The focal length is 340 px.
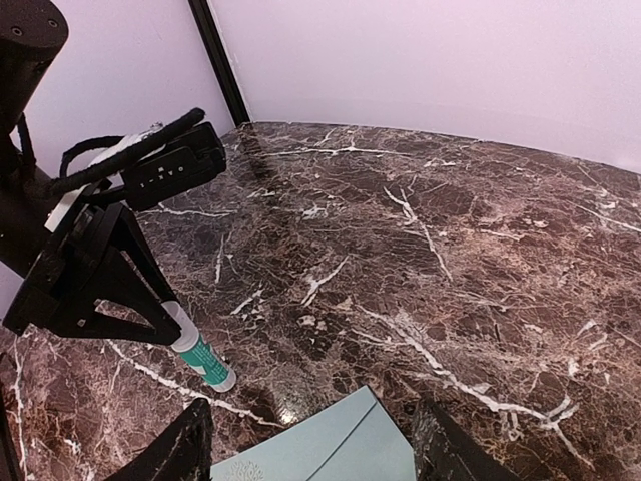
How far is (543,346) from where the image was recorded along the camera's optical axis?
8.34 inches

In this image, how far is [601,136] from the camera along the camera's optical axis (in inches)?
13.64

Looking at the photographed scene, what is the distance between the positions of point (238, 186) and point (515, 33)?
46.6 cm

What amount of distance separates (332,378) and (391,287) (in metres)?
0.10

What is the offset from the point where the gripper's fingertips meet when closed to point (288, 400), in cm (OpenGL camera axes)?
(-1.7, -6.8, -14.7)

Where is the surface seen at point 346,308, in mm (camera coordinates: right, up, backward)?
(30, -58, -295)

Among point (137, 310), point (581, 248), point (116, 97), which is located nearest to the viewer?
point (137, 310)

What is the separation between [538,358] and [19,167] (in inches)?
13.81

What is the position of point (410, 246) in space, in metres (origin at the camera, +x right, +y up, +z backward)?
(0.098, -0.005, -0.332)

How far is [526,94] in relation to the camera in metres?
0.39

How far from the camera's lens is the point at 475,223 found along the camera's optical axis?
1.080ft

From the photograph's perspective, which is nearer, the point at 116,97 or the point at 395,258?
the point at 395,258

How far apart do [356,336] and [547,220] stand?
23.6 centimetres

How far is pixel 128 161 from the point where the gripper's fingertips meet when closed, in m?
0.11

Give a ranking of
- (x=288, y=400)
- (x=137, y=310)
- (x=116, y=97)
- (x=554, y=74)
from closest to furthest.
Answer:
(x=137, y=310) < (x=288, y=400) < (x=554, y=74) < (x=116, y=97)

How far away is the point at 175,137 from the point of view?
0.14m

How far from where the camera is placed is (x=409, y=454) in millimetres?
187

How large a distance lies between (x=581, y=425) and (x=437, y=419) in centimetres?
18.7

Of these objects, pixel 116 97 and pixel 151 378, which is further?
pixel 116 97

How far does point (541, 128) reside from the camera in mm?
408

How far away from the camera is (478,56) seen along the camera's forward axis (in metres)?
0.40

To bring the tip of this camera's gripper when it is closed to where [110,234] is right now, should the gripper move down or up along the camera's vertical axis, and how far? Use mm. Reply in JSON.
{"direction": "up", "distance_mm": 55}

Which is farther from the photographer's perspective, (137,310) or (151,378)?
(151,378)

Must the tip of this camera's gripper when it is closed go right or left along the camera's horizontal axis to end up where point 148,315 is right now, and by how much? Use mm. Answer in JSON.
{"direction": "left", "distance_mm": 94}

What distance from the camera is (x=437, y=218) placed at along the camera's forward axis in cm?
35.0

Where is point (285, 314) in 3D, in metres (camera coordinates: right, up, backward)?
(-0.023, -0.066, -0.308)

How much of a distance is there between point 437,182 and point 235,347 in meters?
0.30
